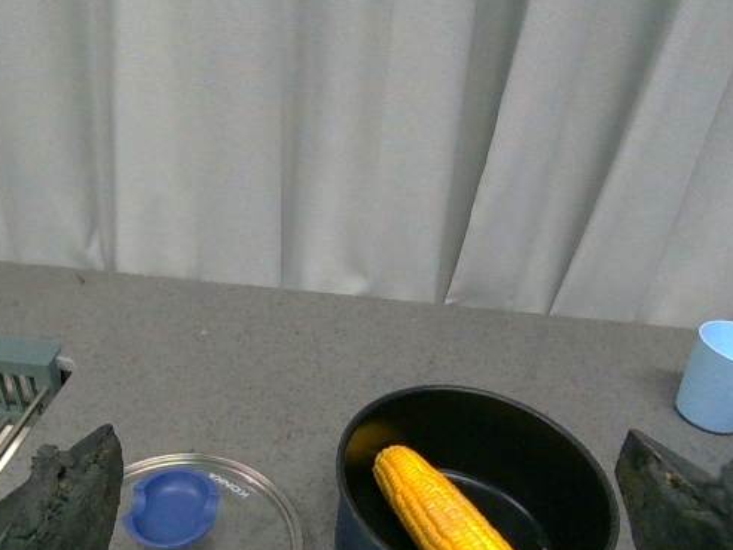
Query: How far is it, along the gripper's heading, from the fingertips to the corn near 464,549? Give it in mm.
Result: 157 mm.
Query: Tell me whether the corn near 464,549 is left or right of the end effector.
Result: Right.
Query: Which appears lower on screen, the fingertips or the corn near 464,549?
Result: The corn near 464,549.
